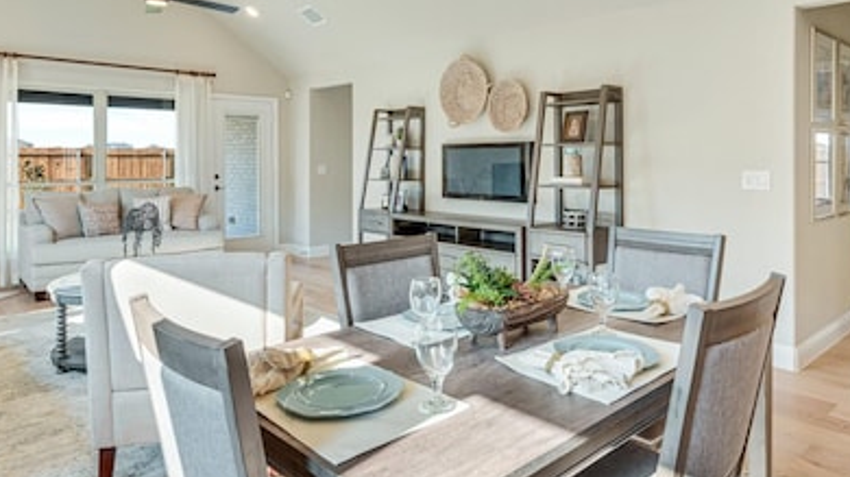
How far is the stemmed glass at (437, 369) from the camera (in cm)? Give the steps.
Endpoints: (436, 330), (436, 414)
True size ≈ 18.6 cm
Size in pixels = 414 − 330 = 84 px
Focal length ≈ 630 px
Depth = focal length × true size ÷ size in pixels = 630 × 18.6 ÷ 84 = 139.5 cm
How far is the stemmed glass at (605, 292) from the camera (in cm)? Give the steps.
Endpoints: (598, 266), (607, 326)
True size ≈ 19.1 cm
Size in pixels = √((607 − 598)² + (326 − 266)²) = 61 px
Depth = focal length × true size ÷ size in pixels = 630 × 19.1 ÷ 61 = 197.3 cm
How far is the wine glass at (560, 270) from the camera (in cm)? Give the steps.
Endpoints: (554, 245), (571, 288)
True size ≈ 16.3 cm
Size in pixels = √((571 − 554)² + (288 − 245)²) = 46 px
Depth = focal length × true size ÷ size in pixels = 630 × 16.3 ÷ 46 = 223.2 cm
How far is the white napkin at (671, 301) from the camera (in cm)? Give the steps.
Endpoints: (646, 306), (703, 300)
True size ≈ 19.5 cm
Size in pixels = √((703 − 646)² + (306 − 300)²) = 57 px
Depth = focal length × true size ÷ size in pixels = 630 × 19.5 ÷ 57 = 215.5 cm
